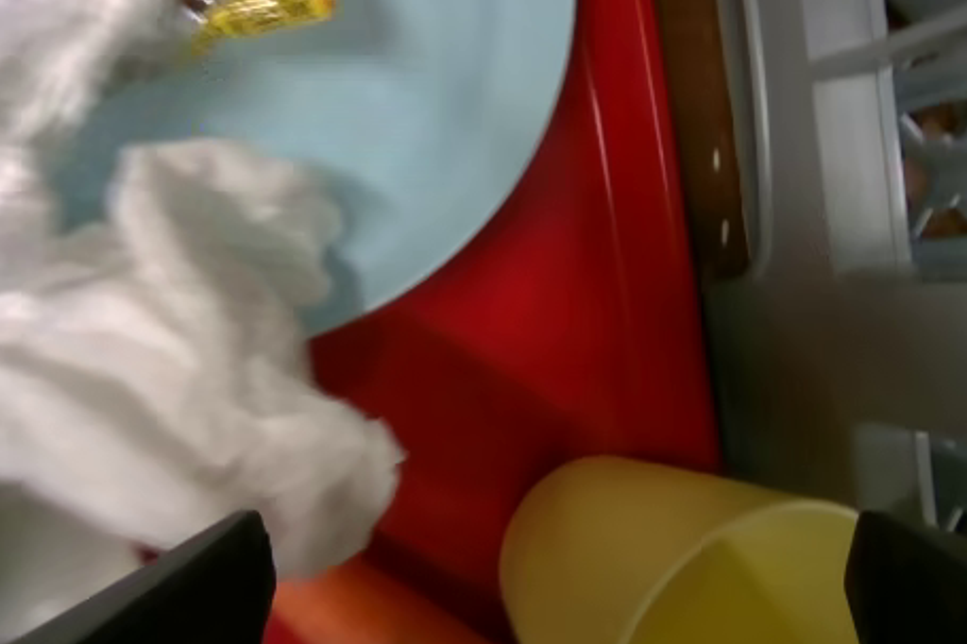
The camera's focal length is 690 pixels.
- Relative to the tissue @ (164, 387), does the gripper go toward or away from it when sliding slightly right in the camera's view? Answer in JSON.
- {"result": "away from"}
- If someone said the camera shows the tissue @ (164, 387) on the gripper's left, would you agree or disagree? Answer in JSON.
- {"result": "agree"}
